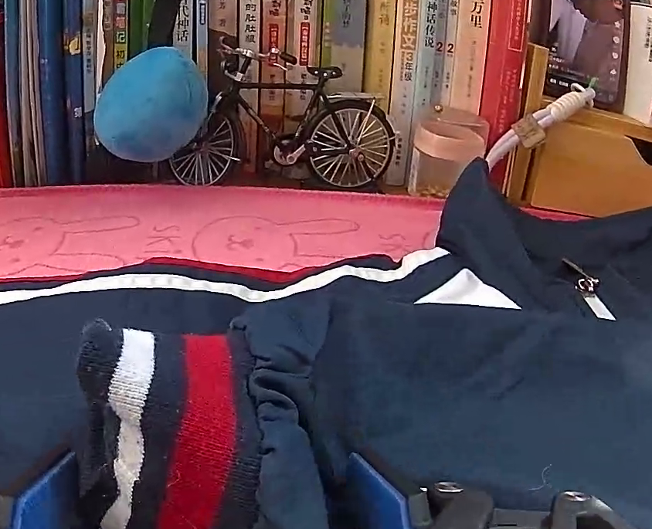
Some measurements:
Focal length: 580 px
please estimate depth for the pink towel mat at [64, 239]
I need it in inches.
12 in

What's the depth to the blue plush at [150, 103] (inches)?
13 in

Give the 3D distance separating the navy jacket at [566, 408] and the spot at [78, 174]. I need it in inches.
13 in

